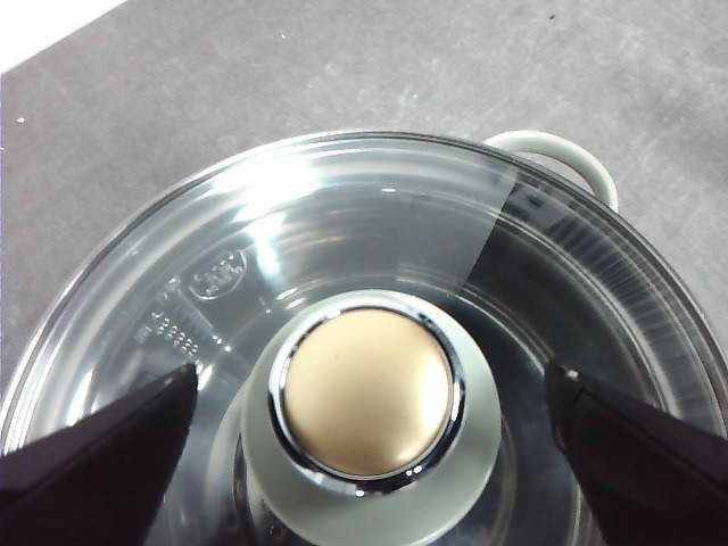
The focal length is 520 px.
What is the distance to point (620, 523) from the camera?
10.3 cm

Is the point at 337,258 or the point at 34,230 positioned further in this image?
the point at 34,230

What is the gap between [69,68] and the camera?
1.460 feet

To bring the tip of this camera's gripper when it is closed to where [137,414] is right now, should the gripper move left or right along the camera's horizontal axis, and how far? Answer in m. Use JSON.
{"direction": "left", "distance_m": 0.046}

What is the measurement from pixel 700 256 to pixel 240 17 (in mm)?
414

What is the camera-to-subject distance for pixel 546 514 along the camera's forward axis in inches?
9.11

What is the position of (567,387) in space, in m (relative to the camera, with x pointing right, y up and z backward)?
(0.045, -0.026, -0.120)

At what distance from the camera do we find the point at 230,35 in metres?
0.45

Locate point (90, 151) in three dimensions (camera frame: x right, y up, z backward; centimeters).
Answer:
(-22.0, 9.5, -40.6)

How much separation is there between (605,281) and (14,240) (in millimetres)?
394

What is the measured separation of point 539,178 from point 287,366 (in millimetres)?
139

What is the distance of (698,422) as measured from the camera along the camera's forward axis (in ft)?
0.58

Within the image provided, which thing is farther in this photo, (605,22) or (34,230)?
(605,22)

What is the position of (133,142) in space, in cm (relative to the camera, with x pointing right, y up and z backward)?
(-18.6, 10.2, -40.6)

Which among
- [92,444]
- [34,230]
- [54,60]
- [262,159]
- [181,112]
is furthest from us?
[54,60]

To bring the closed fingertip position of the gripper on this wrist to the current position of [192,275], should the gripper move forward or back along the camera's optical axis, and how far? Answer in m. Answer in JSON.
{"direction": "forward", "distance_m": 0.081}

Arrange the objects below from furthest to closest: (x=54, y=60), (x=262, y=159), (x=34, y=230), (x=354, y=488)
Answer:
1. (x=54, y=60)
2. (x=34, y=230)
3. (x=262, y=159)
4. (x=354, y=488)

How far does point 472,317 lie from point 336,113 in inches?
8.93

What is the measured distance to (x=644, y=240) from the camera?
7.90 inches

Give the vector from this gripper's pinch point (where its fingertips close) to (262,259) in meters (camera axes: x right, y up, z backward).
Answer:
(-0.049, 0.033, -0.096)

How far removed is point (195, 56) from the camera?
1.449 ft

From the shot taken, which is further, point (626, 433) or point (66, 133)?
point (66, 133)

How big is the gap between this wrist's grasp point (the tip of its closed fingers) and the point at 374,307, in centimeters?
1.8

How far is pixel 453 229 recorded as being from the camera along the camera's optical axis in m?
0.23

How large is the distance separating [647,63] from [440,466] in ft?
1.35

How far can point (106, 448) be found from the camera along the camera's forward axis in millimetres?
93

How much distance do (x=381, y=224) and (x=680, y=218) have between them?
0.24m
